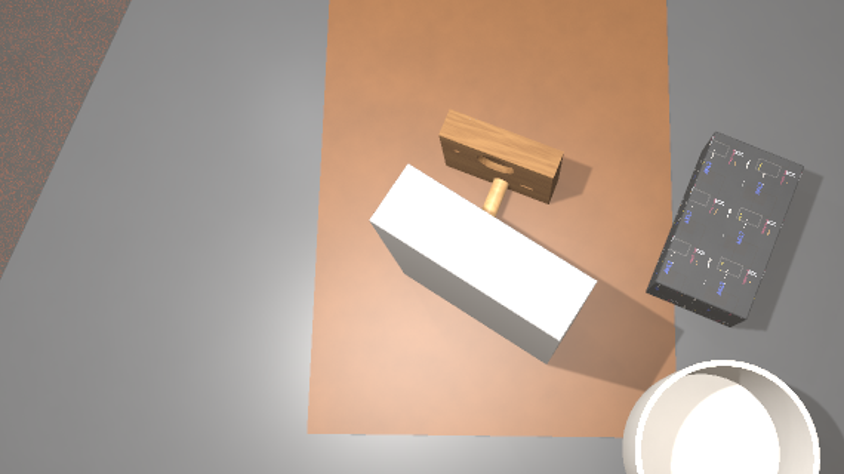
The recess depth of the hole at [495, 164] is 0.6 centimeters.
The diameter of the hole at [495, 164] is 3.7 centimeters.
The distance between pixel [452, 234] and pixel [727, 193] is 30.4 centimeters.
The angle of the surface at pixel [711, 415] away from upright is 90°.
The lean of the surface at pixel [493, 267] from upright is 90°.
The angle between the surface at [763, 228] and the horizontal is 0°.
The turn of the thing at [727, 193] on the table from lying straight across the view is 66°.
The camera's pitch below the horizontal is 77°.
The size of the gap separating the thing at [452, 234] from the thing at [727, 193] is 7.3 centimeters.
